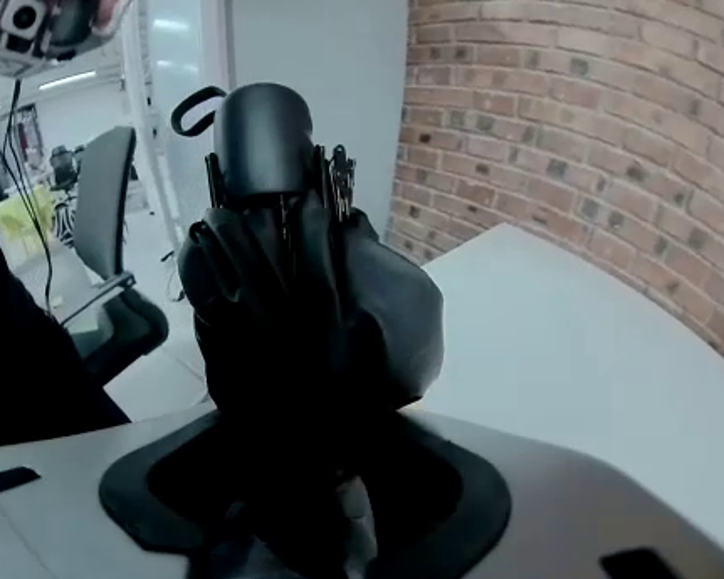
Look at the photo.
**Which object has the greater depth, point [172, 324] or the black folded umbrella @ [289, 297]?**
point [172, 324]

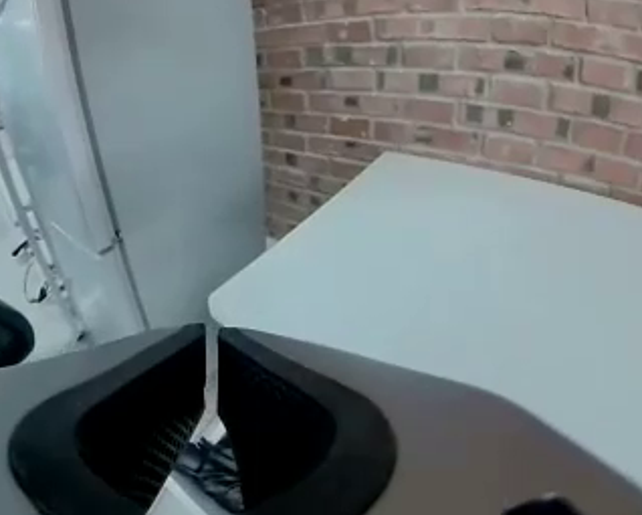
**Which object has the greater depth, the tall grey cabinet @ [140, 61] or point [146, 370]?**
the tall grey cabinet @ [140, 61]

